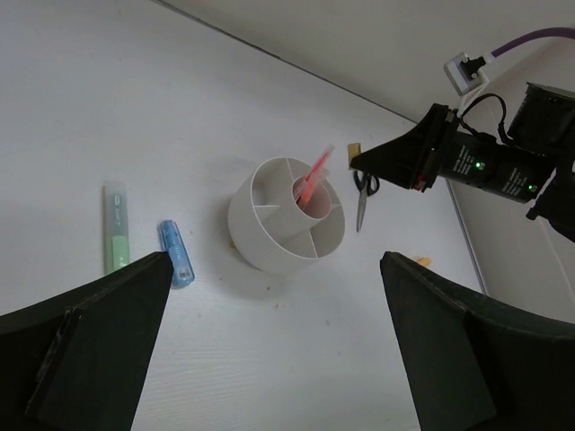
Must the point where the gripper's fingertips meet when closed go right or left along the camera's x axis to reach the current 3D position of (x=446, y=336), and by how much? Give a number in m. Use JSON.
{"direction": "right", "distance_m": 0.046}

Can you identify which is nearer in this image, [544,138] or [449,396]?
[449,396]

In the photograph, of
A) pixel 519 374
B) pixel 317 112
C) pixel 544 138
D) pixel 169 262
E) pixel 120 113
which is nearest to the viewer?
pixel 519 374

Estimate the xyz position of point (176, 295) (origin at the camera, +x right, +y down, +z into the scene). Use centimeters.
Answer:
(-13.5, 9.0, 41.7)

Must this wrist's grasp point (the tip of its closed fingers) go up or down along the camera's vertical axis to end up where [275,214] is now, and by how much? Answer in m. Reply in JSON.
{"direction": "up", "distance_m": 0.024}

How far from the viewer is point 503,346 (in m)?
0.066

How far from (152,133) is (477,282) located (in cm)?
74.3

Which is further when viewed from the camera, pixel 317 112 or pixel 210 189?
pixel 317 112

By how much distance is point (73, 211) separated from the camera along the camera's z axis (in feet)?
1.286

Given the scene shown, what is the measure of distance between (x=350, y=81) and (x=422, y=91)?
197 mm

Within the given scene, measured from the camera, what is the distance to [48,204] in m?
0.381

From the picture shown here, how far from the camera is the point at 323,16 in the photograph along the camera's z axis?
0.680 metres

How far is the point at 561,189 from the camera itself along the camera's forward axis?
349 mm

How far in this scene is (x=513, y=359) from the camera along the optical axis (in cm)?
6.3

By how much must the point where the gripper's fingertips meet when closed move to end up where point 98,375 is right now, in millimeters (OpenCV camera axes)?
(-46, 26, -56)

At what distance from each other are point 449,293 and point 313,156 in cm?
58.2

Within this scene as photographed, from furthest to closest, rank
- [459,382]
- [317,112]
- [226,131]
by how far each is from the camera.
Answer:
1. [317,112]
2. [226,131]
3. [459,382]

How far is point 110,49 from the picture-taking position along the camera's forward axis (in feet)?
1.670

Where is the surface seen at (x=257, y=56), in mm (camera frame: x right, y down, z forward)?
(-65, -326, 694)

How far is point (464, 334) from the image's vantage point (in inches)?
3.16

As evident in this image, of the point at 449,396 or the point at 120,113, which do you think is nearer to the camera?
the point at 449,396

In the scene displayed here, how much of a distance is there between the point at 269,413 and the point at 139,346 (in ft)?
1.169

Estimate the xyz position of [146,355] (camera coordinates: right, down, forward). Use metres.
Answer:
(-0.051, 0.048, 0.125)

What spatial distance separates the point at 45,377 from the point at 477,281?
879mm

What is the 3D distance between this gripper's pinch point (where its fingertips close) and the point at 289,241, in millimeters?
327

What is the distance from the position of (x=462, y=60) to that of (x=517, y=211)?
1.961ft

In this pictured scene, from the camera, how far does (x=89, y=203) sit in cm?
40.5
